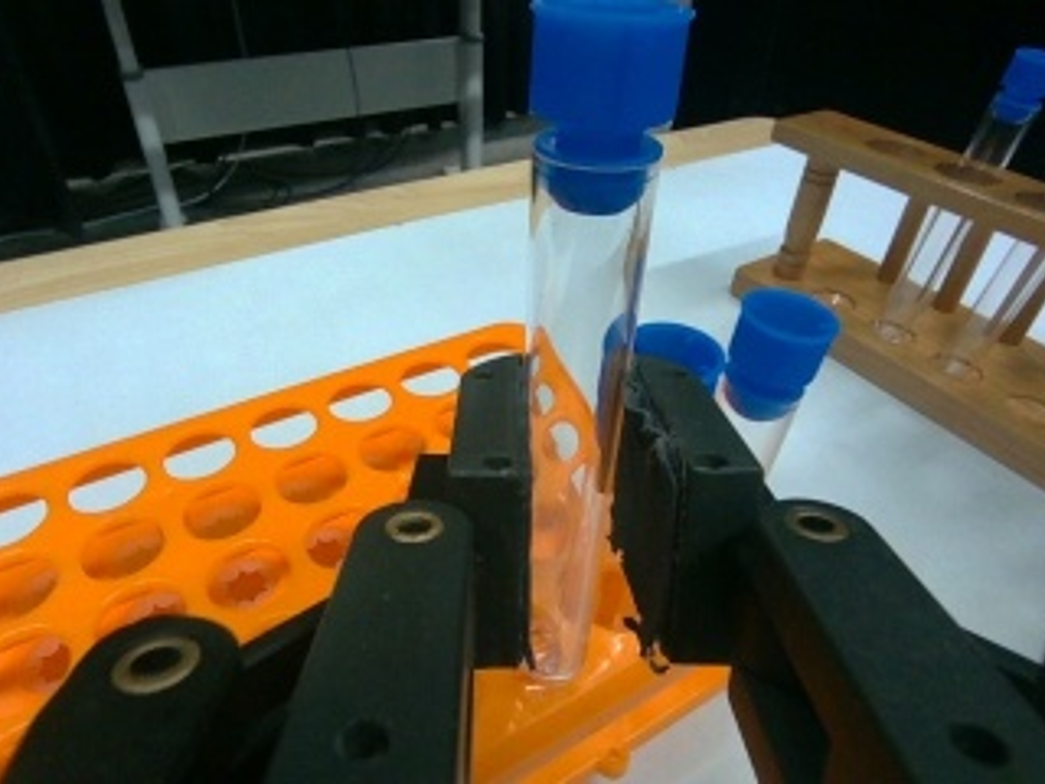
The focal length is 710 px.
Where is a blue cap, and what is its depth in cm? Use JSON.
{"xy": [788, 321], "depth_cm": 11.7}
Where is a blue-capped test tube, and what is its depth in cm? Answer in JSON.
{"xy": [1036, 66], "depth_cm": 23.0}
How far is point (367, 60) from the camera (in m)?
1.619
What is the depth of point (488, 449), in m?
0.081
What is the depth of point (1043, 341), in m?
0.325
